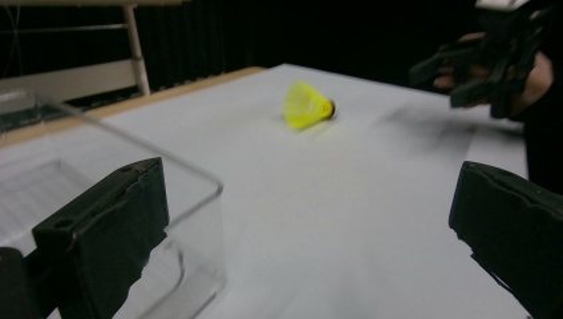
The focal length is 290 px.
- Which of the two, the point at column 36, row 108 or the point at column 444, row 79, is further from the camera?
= point at column 444, row 79
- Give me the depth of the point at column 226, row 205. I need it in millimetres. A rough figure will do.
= 260
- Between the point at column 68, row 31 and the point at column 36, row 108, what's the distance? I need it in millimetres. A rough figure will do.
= 1493
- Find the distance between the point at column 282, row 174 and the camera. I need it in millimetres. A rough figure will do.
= 307
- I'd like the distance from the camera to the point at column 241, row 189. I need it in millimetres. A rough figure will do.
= 281
